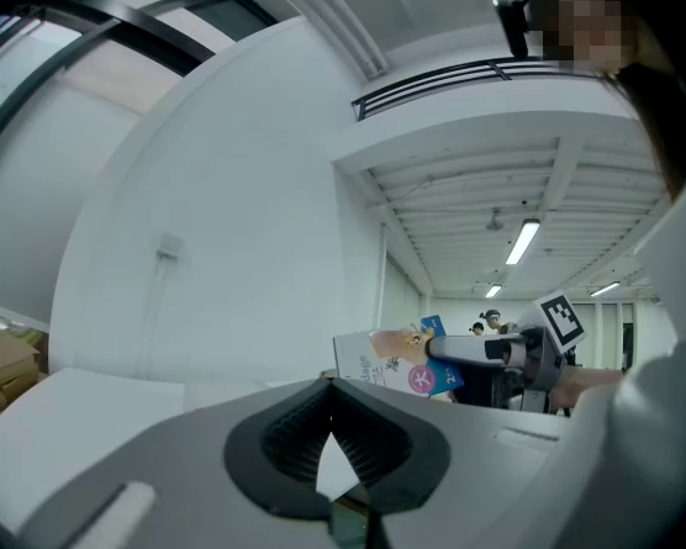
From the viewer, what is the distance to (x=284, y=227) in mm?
1060

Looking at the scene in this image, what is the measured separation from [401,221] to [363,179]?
1185 mm

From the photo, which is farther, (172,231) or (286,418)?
(172,231)

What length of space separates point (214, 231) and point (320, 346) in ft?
3.278

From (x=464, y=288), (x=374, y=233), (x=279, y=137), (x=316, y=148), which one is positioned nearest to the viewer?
(x=279, y=137)

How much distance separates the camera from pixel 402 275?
3878 millimetres

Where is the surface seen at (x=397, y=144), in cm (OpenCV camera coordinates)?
(43.6, -100.9, 128.5)

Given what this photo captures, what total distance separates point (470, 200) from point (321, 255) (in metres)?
2.008

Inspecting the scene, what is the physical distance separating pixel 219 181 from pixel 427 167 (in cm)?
191.1

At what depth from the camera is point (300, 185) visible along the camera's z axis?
1.186 meters

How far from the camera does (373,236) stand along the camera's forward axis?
2190 mm

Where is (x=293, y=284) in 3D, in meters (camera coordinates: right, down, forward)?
(-0.301, 0.058, 1.092)

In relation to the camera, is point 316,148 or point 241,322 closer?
point 241,322

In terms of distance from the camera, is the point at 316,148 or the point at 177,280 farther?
the point at 316,148

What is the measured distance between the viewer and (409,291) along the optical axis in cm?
427.6

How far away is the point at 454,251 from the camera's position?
3.239 meters

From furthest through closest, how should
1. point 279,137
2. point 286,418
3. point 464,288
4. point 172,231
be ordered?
point 464,288 → point 279,137 → point 172,231 → point 286,418

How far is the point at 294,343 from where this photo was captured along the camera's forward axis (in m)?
1.067

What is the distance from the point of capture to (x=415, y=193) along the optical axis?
213.5cm

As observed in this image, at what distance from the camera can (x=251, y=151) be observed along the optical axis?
862 millimetres

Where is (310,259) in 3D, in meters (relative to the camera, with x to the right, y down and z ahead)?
(-0.219, -0.101, 1.236)

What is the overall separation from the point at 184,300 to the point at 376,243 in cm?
204.9

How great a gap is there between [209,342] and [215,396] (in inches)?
15.04
